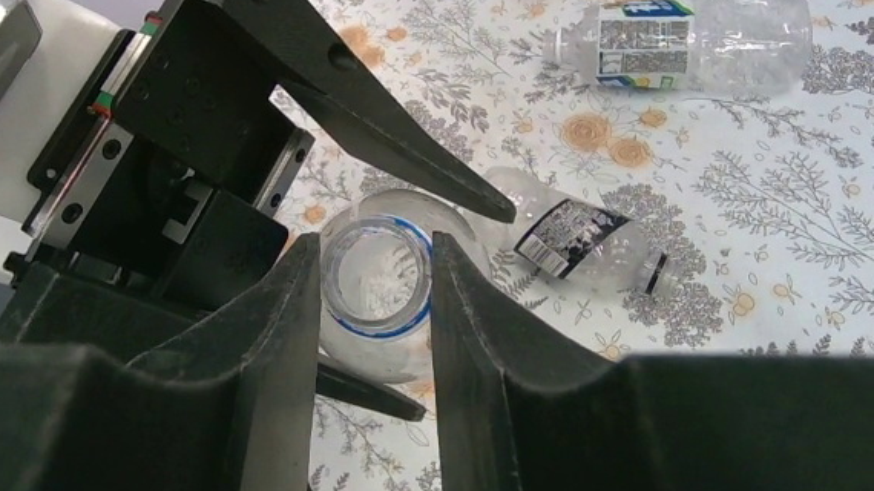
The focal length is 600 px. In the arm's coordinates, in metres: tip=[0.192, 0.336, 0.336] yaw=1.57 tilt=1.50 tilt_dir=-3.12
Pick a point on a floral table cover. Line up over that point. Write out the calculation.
Floral table cover: at (753, 186)
Where the gripper would land: (399, 280)
Error right in the picture: about 0.194 m
Error up in the picture: about 0.181 m
Picture right, in the arm's axes = (cos(yaw), sin(yaw)) = (cos(1.57), sin(1.57)) = (0.001, 1.000)
Picture up, in the arm's axes = (-sin(yaw), cos(yaw)) = (-1.000, 0.001)
Move = error right * picture right + error up * picture up = 0.194 * (0.001, 1.000) + 0.181 * (-1.000, 0.001) = (-0.181, 0.194) m
New position = tip + move = (0.192, 0.336) + (-0.181, 0.194) = (0.011, 0.530) m
Distance to move = sqrt((-0.181)^2 + 0.194^2) = 0.265 m
Lined up to begin with (within 0.02 m)? 0.265 >= 0.02, so no
